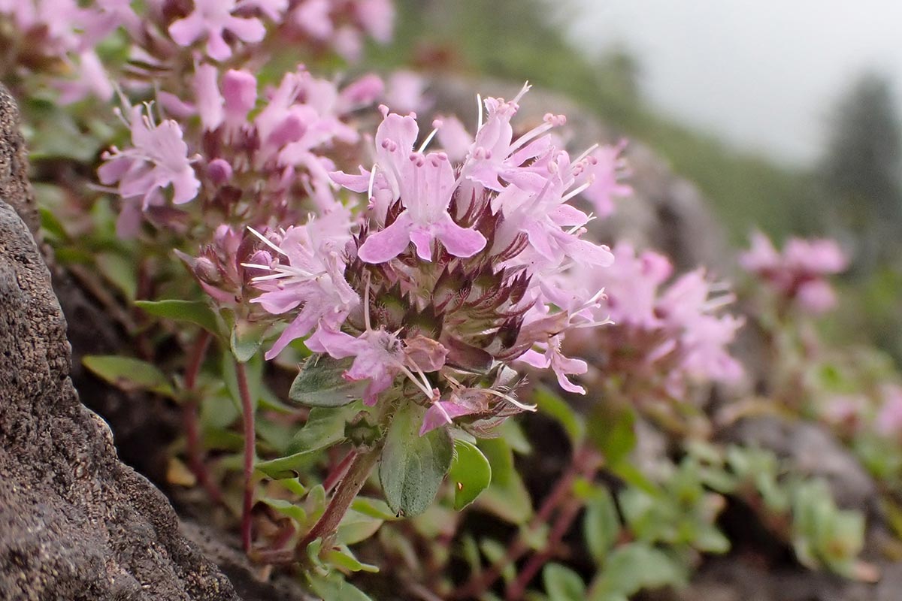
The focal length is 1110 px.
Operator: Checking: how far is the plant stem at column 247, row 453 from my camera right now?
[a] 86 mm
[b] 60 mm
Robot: a
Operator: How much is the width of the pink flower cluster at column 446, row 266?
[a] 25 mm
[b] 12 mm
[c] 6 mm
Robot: a
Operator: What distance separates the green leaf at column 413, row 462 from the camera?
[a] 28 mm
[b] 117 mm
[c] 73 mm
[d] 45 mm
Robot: c
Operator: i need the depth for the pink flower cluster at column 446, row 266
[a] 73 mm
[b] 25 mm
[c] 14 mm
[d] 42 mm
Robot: a
